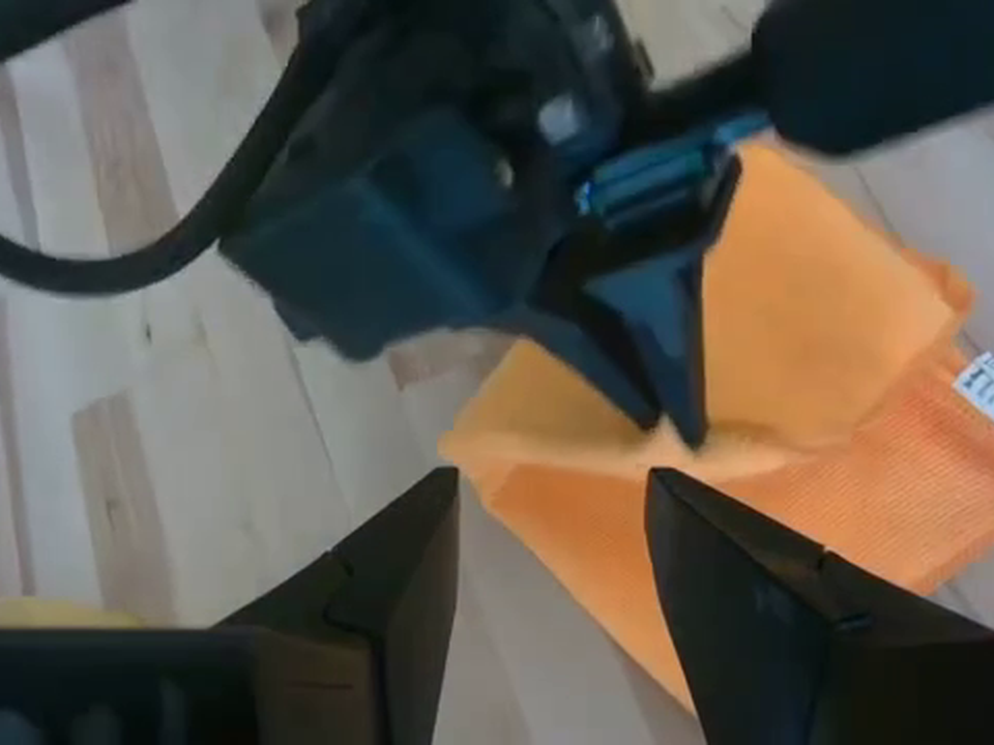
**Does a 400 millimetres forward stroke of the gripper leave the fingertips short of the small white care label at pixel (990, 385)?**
Nope.

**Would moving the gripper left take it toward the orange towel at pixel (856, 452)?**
Nope.

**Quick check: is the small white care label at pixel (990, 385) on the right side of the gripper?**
Yep.

